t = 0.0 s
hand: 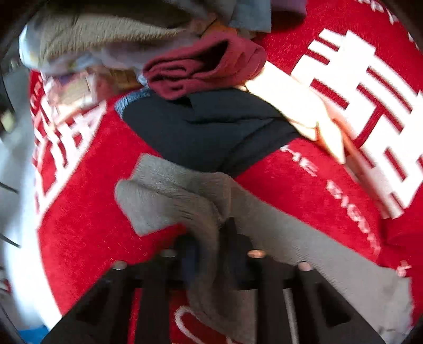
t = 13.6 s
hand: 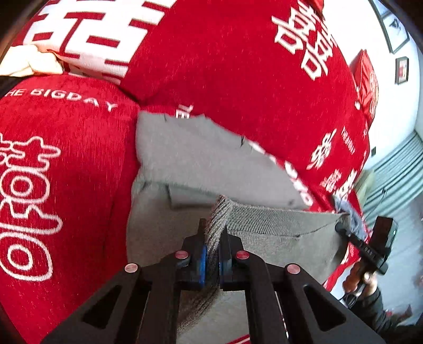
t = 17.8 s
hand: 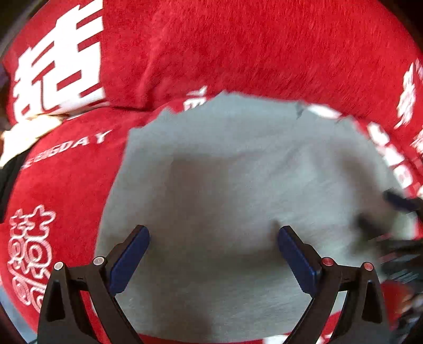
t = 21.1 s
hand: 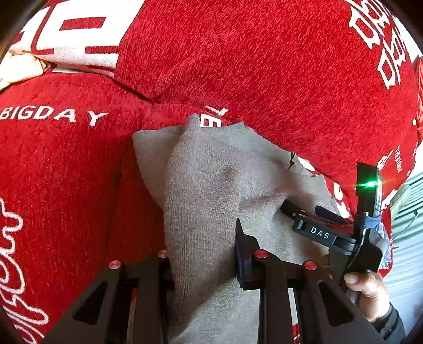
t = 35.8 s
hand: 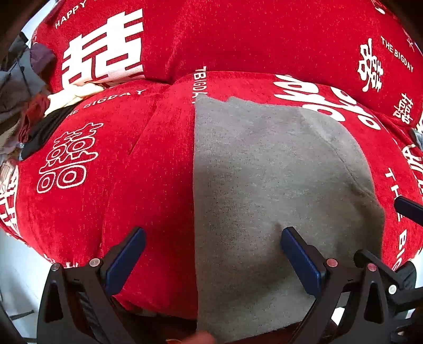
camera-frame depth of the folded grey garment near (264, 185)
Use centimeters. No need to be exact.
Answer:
14 centimetres
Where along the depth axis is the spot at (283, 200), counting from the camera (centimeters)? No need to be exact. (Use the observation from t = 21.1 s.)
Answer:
21 centimetres
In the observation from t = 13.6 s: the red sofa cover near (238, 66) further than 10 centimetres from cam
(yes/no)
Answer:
yes
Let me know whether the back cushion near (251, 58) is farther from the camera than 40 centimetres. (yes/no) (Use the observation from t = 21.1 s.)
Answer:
no
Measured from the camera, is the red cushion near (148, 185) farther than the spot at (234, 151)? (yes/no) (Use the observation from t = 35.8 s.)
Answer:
yes
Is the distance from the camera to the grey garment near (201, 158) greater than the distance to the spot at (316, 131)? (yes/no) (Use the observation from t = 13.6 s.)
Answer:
no
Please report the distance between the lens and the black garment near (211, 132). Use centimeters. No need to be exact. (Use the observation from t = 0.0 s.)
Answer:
18 centimetres
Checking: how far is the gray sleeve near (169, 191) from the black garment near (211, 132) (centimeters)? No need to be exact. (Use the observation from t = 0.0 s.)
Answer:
9 centimetres
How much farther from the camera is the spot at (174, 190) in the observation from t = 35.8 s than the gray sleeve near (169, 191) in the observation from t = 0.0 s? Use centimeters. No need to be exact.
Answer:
8 centimetres
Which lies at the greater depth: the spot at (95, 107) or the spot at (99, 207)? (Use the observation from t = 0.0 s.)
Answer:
the spot at (95, 107)
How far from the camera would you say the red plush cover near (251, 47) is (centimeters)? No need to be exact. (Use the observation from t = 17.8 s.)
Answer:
17 centimetres
